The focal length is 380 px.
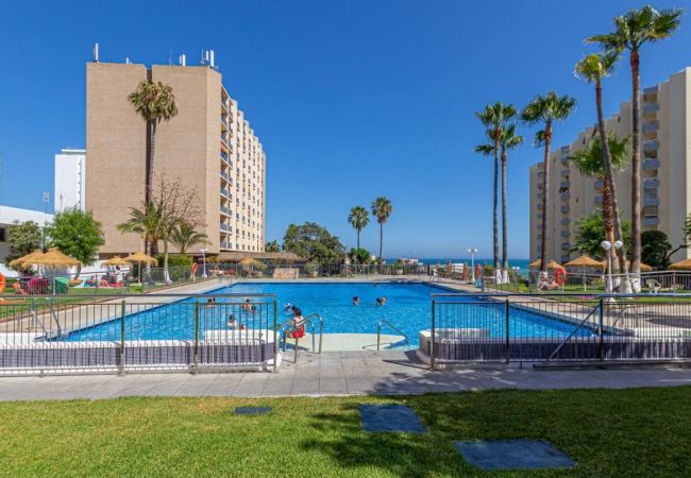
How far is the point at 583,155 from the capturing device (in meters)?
23.3

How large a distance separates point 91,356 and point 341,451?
19.4 feet

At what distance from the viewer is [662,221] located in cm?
4353

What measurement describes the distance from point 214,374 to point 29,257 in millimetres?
20084

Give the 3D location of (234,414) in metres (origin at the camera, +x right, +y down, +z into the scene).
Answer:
(-1.45, 2.30, 5.00)

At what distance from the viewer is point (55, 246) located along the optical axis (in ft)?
92.3

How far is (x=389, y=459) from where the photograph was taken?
3.71 metres

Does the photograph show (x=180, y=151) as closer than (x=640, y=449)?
No

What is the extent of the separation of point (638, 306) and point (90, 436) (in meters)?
10.5

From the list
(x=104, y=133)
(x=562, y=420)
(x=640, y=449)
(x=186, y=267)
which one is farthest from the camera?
(x=104, y=133)

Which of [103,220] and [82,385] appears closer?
[82,385]

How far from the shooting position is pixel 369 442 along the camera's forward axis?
411cm

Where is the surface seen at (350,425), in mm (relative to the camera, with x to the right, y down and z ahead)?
(57, 2240, 4590)

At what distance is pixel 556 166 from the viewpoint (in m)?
67.1

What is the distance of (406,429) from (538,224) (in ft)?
246

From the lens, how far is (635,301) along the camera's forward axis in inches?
343

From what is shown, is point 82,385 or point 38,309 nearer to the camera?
point 82,385

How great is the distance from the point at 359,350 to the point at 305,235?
56135 mm

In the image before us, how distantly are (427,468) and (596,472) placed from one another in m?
1.53

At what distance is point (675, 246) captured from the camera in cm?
4088

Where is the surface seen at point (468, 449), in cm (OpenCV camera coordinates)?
(128, 219, 397)

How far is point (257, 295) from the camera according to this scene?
25.4 ft

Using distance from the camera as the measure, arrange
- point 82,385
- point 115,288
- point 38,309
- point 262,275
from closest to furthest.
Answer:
point 82,385 < point 38,309 < point 115,288 < point 262,275
